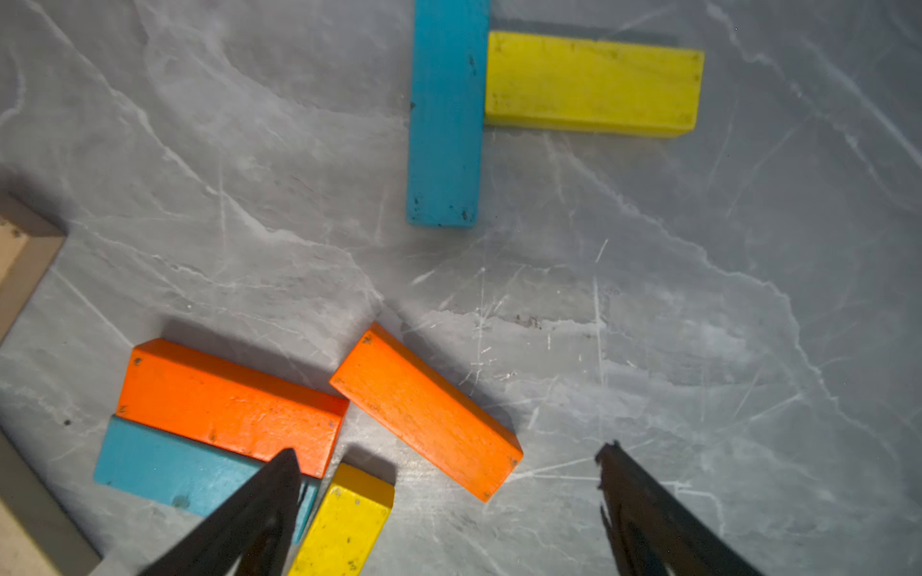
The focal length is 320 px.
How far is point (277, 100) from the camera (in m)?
0.14
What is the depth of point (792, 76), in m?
0.15
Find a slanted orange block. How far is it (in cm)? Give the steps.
Position in the image: (426, 411)
Opposite edges: (350, 351), (506, 477)
Span in the image = √((506 − 350)² + (477 − 351)²) = 201 px
Real span ≈ 8.9 cm
Distance from the camera = focal length × real span ÷ span in the image = 320 × 8.9 ÷ 201 = 14.2 cm
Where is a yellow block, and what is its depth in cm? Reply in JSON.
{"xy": [591, 82], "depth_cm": 13.2}
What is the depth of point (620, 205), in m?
0.15
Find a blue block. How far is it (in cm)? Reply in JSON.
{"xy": [445, 114], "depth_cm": 12.9}
